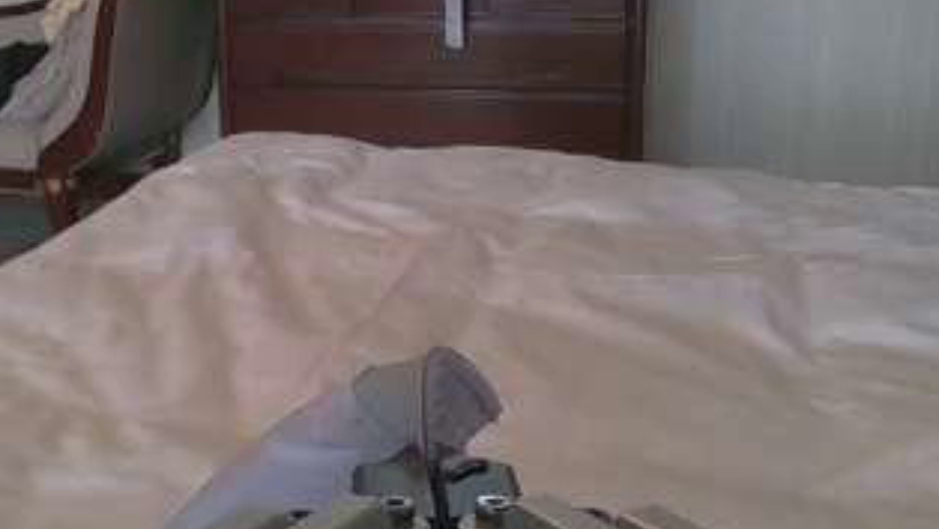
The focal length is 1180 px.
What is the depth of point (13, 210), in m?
3.85
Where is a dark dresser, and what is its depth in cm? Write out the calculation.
Position in the image: (330, 16)
Edge pixels: (222, 32), (644, 46)
Span in pixels = sqrt((644 - 222)^2 + (46 - 32)^2) = 422 px
Real span ≈ 113.8 cm
Distance from the camera = focal length * real span / span in pixels = 1180 * 113.8 / 422 = 318.2 cm
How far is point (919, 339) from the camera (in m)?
0.96
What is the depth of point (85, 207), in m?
3.36
